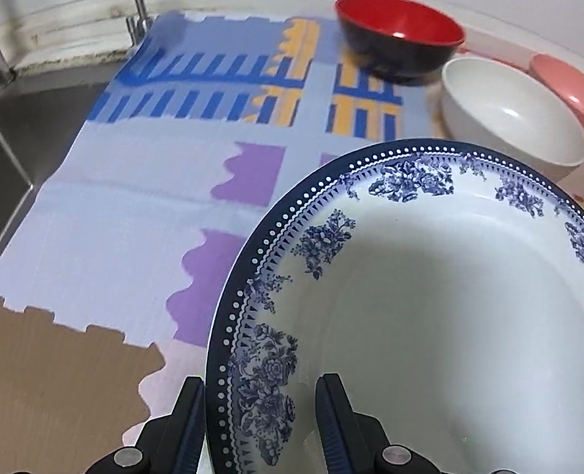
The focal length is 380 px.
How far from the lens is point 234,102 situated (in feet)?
0.968

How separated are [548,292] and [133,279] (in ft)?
0.704

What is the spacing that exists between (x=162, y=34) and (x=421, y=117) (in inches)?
10.68

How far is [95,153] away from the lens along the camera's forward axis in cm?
26.5

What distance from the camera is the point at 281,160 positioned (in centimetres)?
25.3

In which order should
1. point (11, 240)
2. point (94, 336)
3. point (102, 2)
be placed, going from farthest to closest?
point (102, 2) → point (11, 240) → point (94, 336)

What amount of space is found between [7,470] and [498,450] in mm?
234

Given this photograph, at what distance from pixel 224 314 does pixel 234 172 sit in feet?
0.479

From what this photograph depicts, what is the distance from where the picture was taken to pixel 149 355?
171 mm

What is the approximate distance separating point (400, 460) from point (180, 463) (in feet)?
0.160

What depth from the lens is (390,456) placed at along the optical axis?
70 mm

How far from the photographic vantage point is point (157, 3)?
38.1 centimetres

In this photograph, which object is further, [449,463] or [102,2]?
[102,2]

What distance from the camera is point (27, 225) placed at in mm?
224

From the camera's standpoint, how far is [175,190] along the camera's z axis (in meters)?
0.236

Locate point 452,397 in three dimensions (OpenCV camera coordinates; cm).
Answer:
(6.1, 5.7, 12.1)

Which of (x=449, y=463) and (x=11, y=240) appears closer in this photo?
(x=449, y=463)

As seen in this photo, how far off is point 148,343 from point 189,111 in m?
0.195

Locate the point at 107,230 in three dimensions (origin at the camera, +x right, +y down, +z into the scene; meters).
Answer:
(-0.116, -0.007, 0.217)

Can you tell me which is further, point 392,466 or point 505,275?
point 505,275

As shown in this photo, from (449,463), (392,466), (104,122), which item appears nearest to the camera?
(392,466)

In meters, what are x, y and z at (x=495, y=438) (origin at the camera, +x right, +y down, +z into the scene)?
(0.080, 0.072, 0.113)

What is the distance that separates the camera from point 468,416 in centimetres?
11.8
